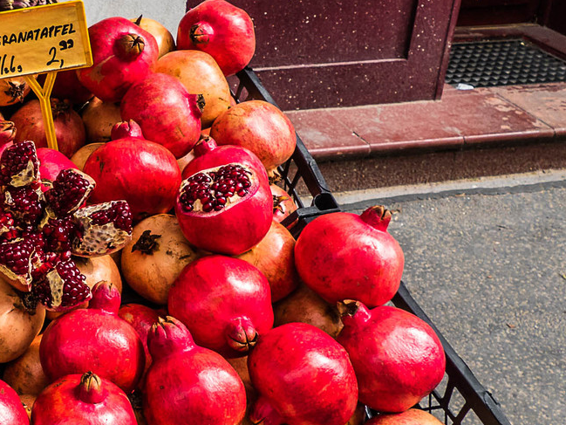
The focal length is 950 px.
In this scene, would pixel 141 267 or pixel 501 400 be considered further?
pixel 501 400

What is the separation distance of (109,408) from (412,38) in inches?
148

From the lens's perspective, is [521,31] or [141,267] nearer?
[141,267]

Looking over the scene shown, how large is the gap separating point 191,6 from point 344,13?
837mm

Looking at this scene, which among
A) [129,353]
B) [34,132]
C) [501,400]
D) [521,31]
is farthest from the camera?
[521,31]

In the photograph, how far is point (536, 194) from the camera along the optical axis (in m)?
5.09

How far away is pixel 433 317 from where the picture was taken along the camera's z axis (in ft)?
13.2

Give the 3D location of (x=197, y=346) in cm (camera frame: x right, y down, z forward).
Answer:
(-16, 25, 179)

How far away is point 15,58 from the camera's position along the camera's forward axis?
1.91 meters

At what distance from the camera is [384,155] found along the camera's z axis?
4.75 metres

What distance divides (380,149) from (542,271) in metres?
0.91

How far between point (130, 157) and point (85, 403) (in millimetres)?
557

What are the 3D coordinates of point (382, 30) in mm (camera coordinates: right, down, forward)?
(488, -922, 4925)

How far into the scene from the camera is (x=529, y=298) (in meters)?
4.21

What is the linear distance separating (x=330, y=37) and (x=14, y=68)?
120 inches

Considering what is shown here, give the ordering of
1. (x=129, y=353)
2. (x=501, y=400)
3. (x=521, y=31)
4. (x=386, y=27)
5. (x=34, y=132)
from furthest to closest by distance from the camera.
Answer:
(x=521, y=31) > (x=386, y=27) > (x=501, y=400) > (x=34, y=132) > (x=129, y=353)

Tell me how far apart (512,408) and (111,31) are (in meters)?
2.14

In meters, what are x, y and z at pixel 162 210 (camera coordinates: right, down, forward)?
(-0.26, 0.00, 2.02)

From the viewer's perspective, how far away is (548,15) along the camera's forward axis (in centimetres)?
647

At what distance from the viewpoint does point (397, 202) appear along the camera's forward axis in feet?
15.6

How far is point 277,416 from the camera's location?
5.86ft

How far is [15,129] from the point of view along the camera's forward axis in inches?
79.6

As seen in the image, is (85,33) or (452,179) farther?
(452,179)
